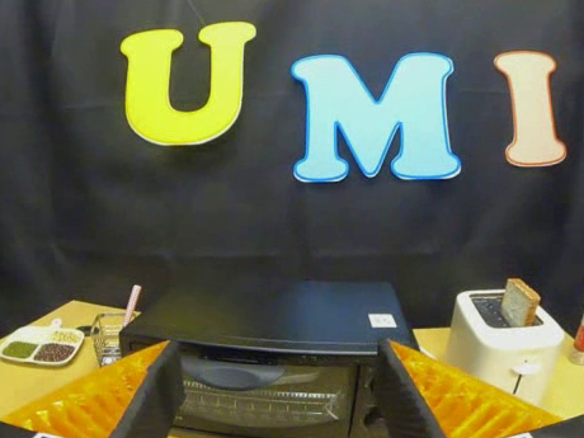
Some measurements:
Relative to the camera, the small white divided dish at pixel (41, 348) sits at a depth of 59.8 centimeters.
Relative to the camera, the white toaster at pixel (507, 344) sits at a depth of 41.7 centimeters.
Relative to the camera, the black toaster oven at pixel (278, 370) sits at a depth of 39.9 centimeters.
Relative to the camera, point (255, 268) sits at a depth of 80.0 centimeters.
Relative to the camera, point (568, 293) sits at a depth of 73.7 centimeters.
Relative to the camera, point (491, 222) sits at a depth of 74.0 centimeters.
